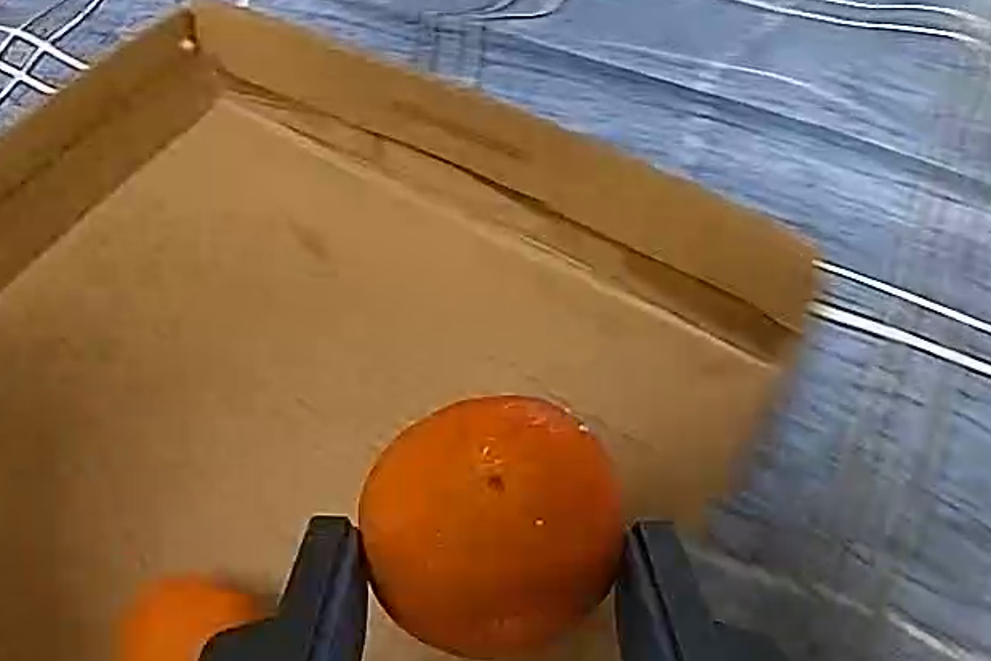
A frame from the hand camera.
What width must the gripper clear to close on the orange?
1.2 inches
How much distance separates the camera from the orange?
4.2 inches
